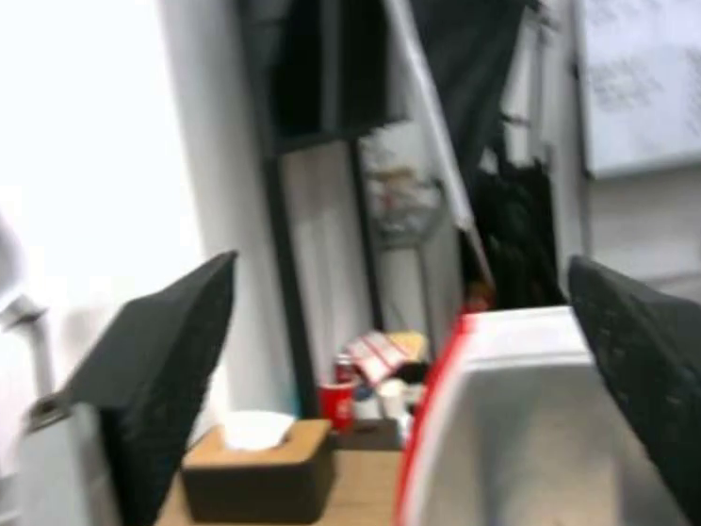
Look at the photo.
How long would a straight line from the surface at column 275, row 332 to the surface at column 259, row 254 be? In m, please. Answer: I'd say 0.136 metres.
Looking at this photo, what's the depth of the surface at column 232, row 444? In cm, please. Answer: Its depth is about 71.2 centimetres.
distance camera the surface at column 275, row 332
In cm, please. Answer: Approximately 101.6 centimetres.
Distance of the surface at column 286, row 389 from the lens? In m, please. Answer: Approximately 1.038 metres.
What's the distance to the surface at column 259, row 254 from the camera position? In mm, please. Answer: It's about 989 millimetres away.
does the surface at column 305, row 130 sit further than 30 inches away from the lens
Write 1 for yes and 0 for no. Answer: 1
